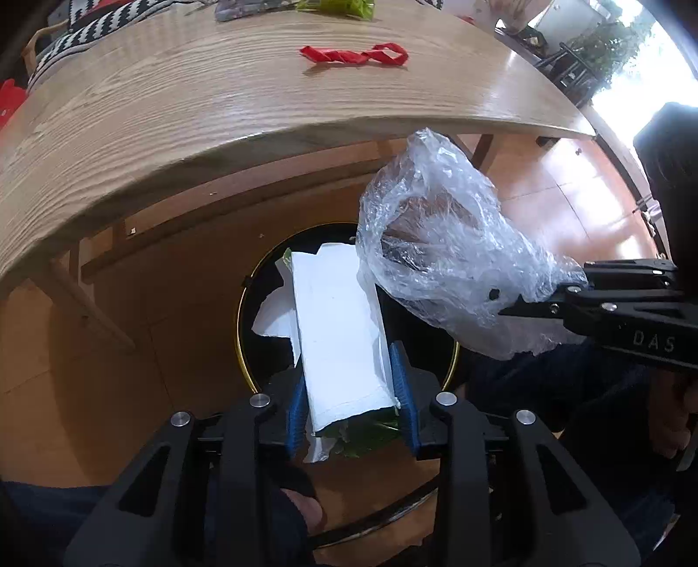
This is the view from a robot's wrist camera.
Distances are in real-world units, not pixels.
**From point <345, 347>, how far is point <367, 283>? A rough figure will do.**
Approx. 31 mm.

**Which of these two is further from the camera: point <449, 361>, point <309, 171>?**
Point <309, 171>.

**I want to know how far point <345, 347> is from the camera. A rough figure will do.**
Approx. 100 mm.

